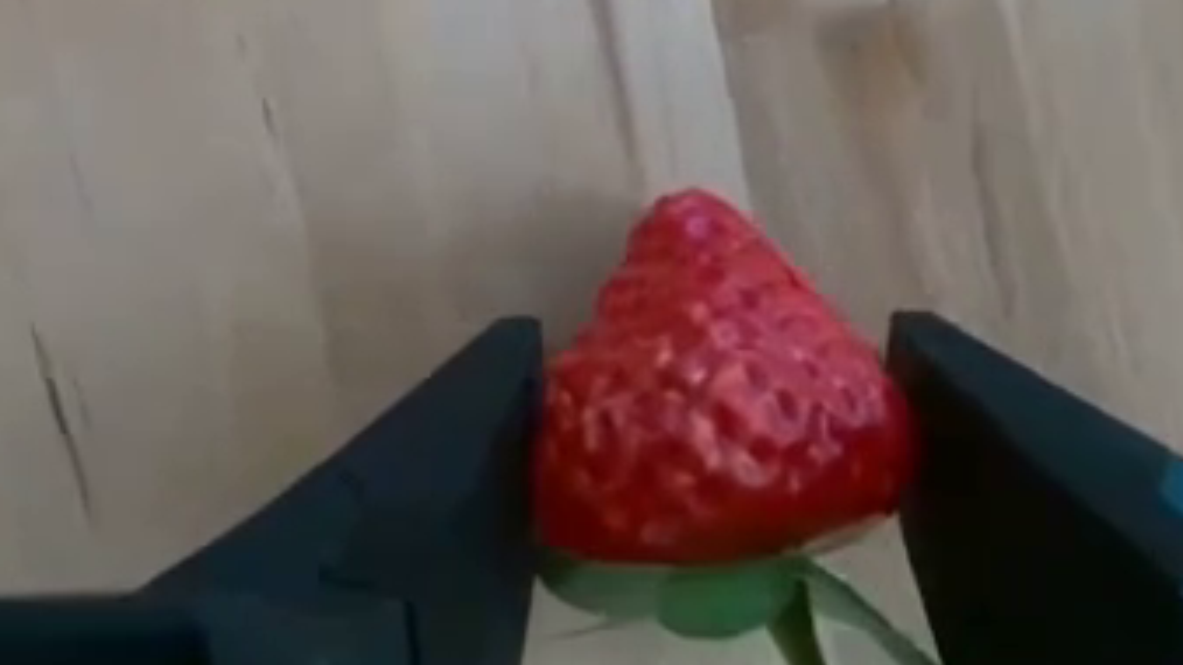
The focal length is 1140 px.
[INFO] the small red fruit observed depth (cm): 8.8
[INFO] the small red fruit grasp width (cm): 2.8
